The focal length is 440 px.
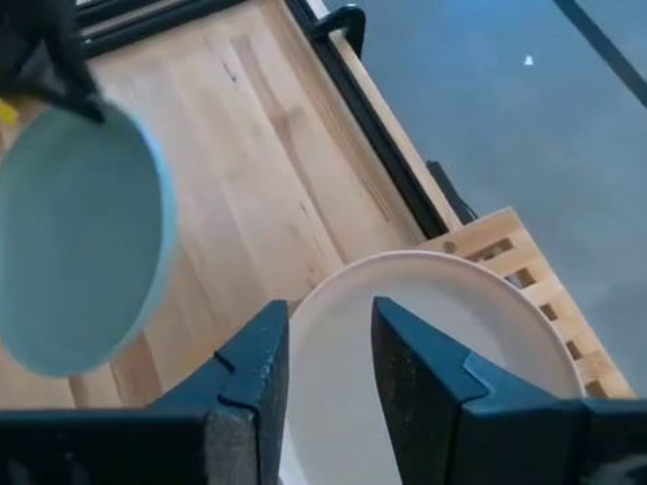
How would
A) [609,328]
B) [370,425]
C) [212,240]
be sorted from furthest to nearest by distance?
[609,328]
[212,240]
[370,425]

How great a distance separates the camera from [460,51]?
1662 mm

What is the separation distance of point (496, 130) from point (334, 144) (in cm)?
120.4

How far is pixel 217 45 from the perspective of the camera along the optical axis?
0.570 metres

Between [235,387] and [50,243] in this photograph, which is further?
[50,243]

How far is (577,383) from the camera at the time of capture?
26.6 centimetres

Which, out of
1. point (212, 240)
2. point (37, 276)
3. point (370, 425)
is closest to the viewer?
point (370, 425)

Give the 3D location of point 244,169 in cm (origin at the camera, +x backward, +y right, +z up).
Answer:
(-51.3, -9.4, 8.7)

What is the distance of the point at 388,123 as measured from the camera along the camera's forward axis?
0.543 m

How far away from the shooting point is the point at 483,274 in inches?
11.36

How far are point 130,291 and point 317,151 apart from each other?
0.316m

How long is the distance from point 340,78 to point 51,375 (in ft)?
1.480

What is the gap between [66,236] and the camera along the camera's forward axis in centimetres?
29.4

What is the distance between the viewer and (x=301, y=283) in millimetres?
472

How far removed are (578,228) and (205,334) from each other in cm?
136.5

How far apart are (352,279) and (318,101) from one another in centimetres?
32.5

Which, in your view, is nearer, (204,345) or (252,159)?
(204,345)

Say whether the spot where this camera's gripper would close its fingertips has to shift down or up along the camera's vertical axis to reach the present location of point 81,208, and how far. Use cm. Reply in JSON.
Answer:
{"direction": "up", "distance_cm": 4.3}

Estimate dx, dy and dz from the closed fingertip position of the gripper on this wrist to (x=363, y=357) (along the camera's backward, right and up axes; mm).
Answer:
(-176, 23, -56)

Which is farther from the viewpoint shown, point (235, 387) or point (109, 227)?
point (109, 227)

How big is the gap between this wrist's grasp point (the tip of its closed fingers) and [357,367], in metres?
0.185

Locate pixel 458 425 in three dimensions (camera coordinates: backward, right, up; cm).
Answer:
(-6.3, 1.9, -2.6)

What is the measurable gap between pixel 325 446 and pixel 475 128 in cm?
147.4

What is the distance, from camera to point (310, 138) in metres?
0.530

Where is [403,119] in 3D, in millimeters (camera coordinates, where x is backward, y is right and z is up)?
(-1543, 276, 429)

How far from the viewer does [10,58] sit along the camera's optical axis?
0.709ft

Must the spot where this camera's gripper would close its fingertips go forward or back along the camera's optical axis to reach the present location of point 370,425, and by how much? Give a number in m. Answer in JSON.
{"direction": "forward", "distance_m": 0.163}
